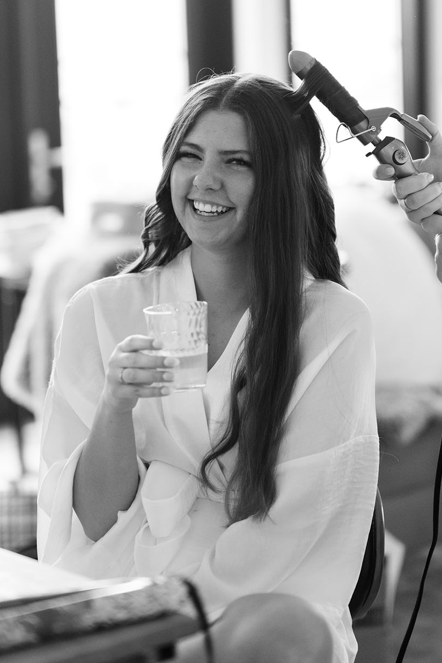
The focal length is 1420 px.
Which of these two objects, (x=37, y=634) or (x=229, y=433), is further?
(x=229, y=433)

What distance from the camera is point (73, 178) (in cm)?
478

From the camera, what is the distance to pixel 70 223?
443 centimetres

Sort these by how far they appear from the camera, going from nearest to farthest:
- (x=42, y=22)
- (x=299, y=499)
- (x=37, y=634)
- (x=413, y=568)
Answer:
(x=37, y=634) < (x=299, y=499) < (x=413, y=568) < (x=42, y=22)

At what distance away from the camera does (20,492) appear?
2.89 meters

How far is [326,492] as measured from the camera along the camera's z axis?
1723mm

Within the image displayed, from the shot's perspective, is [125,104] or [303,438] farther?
[125,104]

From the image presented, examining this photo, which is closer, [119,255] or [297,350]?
[297,350]

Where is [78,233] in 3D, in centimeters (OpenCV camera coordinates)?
(-42, -29, 413)

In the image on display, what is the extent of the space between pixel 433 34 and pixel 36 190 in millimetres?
1859

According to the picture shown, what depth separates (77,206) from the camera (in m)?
4.78

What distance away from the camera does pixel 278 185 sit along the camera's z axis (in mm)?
1762

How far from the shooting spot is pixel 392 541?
2.88m

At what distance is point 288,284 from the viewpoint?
5.82 feet

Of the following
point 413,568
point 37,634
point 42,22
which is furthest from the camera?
point 42,22

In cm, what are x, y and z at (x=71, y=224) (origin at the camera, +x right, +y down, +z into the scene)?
(-46, -33, 439)

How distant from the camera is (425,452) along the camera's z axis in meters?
3.19

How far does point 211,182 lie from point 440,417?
1641 mm

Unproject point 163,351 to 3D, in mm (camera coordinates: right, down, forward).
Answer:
(-64, 21, 1581)

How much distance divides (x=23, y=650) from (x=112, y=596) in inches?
5.3

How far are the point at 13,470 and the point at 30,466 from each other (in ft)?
0.21

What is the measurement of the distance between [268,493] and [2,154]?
10.2 ft

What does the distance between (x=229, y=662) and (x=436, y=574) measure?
196 centimetres
